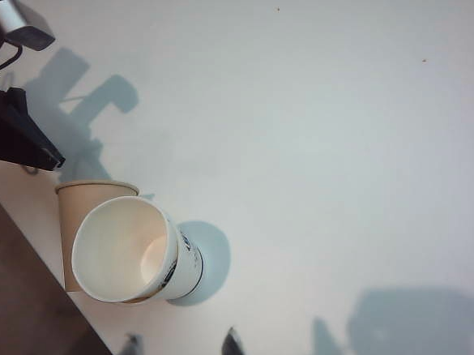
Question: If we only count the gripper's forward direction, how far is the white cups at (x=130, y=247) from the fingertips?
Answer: approx. 19.8 cm

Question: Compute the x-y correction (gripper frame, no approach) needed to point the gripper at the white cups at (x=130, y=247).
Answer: 7.6 cm to the left, 13.7 cm down

